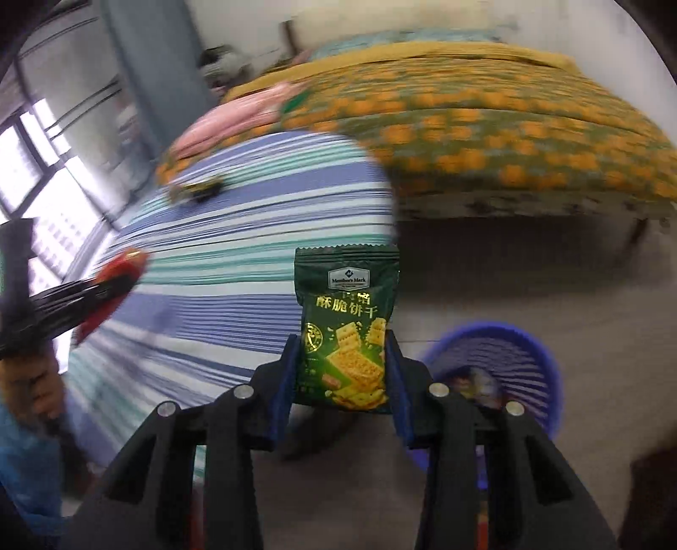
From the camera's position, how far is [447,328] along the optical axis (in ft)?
2.008

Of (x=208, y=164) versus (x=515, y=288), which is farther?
(x=515, y=288)

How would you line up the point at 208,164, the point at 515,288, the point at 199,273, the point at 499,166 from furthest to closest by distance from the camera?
the point at 515,288 → the point at 208,164 → the point at 499,166 → the point at 199,273

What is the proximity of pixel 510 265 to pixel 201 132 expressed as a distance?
957mm

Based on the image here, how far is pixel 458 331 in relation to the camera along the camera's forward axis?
361mm

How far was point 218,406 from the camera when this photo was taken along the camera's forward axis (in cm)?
6.7

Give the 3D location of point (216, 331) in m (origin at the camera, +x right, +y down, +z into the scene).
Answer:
(-0.111, 0.047, 0.214)

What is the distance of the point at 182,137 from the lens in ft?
1.915

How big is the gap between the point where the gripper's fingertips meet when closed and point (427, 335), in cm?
54.7

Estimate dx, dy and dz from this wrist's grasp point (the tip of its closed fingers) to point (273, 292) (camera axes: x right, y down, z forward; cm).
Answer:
(-5.8, -2.6, 9.5)

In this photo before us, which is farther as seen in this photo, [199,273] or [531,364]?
[531,364]

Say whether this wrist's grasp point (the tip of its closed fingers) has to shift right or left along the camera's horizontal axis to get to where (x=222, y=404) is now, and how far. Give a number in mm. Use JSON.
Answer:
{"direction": "left", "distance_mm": 37}

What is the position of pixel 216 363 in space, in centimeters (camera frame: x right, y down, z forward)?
(-10.2, 7.0, 19.4)

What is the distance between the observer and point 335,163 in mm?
334

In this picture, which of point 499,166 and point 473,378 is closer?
point 499,166

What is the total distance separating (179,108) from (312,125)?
65.20 inches

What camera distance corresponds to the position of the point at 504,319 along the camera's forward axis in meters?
0.575

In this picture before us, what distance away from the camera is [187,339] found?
218 millimetres

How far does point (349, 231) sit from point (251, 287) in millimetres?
107

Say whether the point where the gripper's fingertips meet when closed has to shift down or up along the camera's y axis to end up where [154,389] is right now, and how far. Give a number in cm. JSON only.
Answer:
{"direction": "down", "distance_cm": 7.0}

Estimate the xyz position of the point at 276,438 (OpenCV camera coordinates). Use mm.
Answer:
(-18, 47, 65)

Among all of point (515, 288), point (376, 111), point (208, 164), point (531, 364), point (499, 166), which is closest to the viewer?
point (531, 364)

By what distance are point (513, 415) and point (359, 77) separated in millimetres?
860

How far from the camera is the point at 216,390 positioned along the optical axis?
0.178m

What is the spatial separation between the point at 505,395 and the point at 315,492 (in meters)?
0.460

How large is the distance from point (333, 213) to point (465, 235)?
0.640 m

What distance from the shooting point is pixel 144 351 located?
0.224 m
